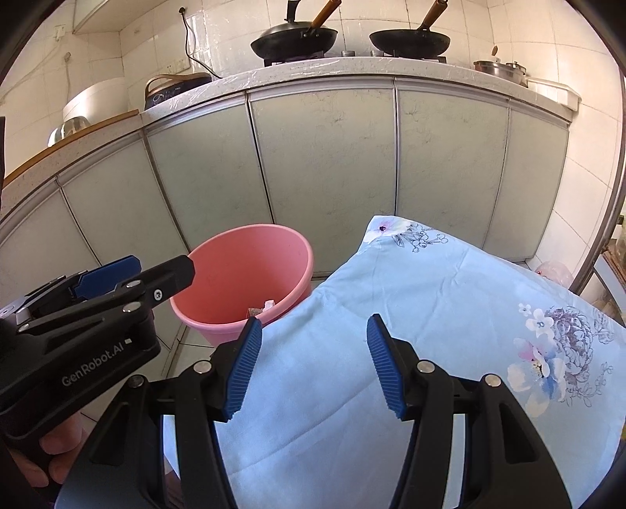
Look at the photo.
> For this image, determine the depth of the light blue flowered cloth at (411, 313). I need it in cm. Return JSON.
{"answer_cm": 25.4}
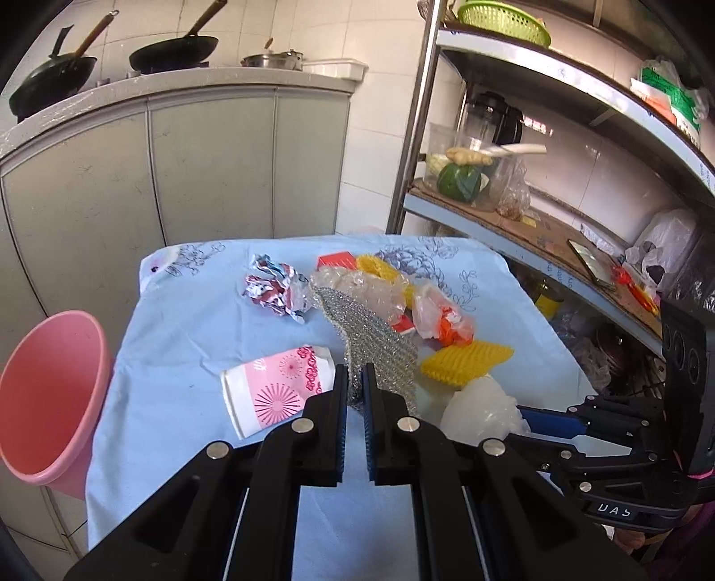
> For this image, determine the depth of the metal shelf rack at (558, 233). I need it in cm. Return JSON.
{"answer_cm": 54.2}
